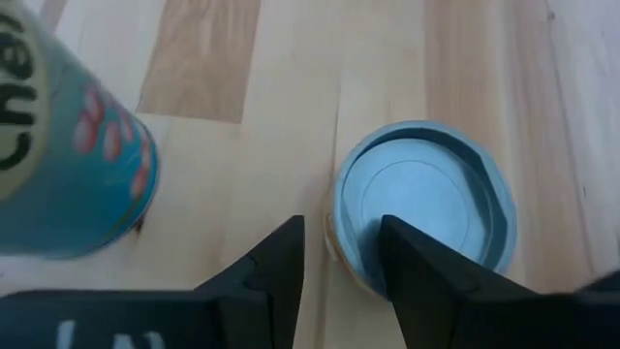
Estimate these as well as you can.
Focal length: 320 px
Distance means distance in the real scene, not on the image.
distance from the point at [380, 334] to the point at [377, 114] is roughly 8.8 centimeters
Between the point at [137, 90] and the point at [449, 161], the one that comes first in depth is the point at [449, 161].
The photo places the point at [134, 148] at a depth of 10.7 centimeters.
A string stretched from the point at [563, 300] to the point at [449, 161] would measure 7.3 centimeters.
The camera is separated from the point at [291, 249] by 7.8 centimeters.
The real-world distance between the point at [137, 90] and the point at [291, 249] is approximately 10.3 centimeters.
